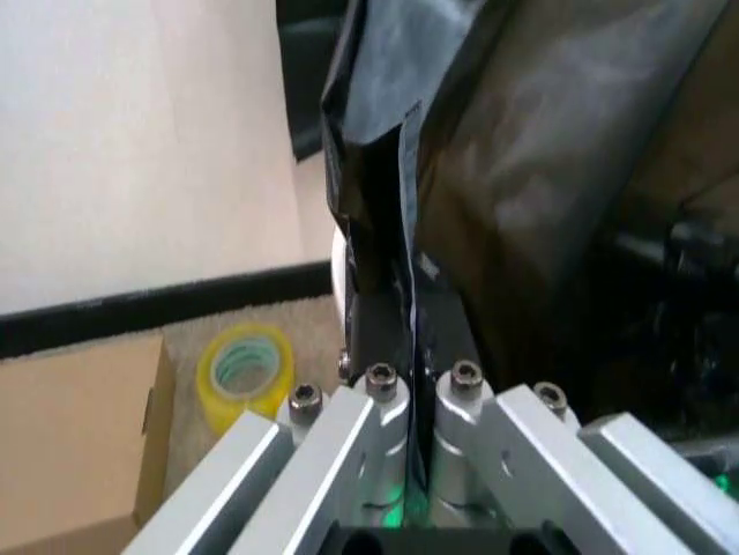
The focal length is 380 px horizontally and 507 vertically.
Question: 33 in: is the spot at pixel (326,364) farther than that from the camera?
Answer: no

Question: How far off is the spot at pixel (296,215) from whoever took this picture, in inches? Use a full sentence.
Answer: The z-distance from the camera to the spot at pixel (296,215) is 22.2 in.

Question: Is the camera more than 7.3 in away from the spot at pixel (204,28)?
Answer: yes

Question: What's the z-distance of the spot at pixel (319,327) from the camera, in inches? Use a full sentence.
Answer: The image puts the spot at pixel (319,327) at a depth of 23.4 in.

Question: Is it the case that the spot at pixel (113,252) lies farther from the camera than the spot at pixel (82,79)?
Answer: yes

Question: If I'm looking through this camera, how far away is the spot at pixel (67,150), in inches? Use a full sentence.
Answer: From where the picture was taken, the spot at pixel (67,150) is about 17.5 in away.

